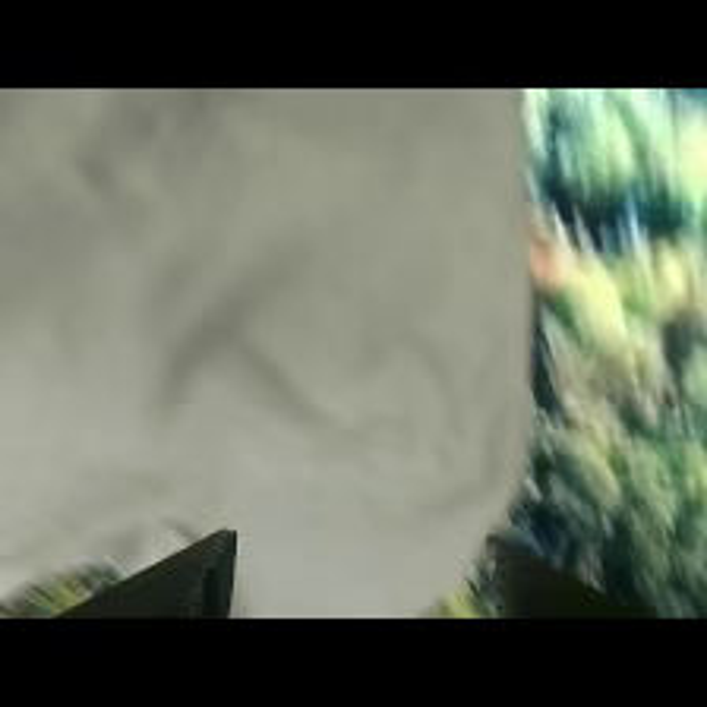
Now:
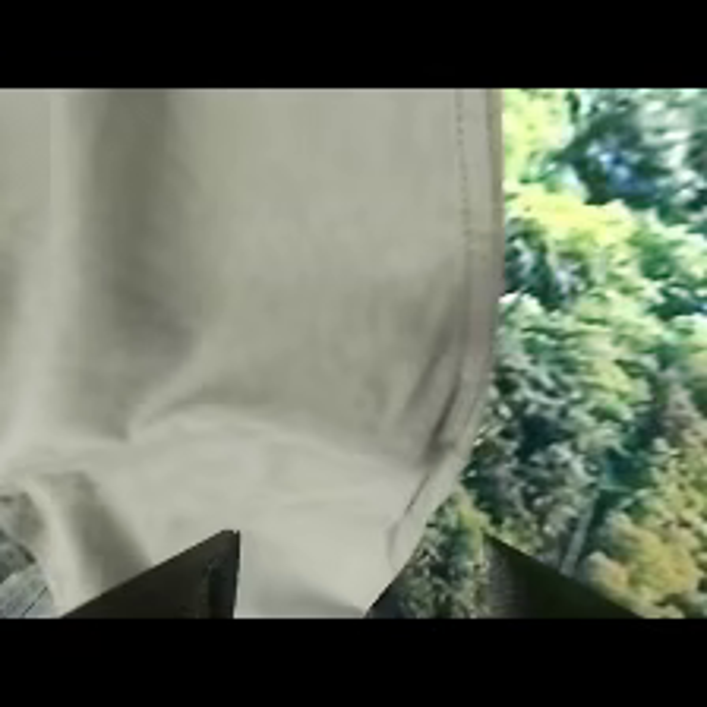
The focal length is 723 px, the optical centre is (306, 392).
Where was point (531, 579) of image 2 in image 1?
on the gripper
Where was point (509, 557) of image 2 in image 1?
on the gripper
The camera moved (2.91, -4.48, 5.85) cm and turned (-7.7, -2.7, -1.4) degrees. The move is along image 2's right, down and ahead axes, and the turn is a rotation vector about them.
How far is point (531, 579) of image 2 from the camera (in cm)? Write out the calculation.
Match in image 1: it moves with the camera, so can't triangulate
Depth ≈ 15.1 cm
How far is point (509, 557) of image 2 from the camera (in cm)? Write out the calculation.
Match in image 1: it moves with the camera, so can't triangulate
Depth ≈ 16.6 cm
